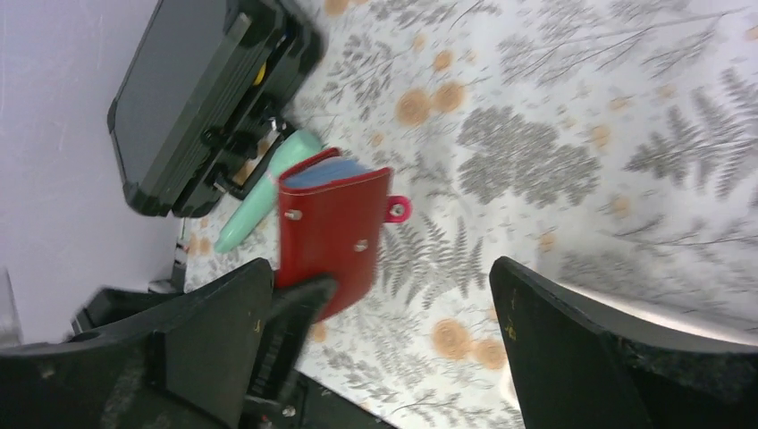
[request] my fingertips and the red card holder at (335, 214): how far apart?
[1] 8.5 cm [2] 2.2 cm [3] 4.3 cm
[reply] 1
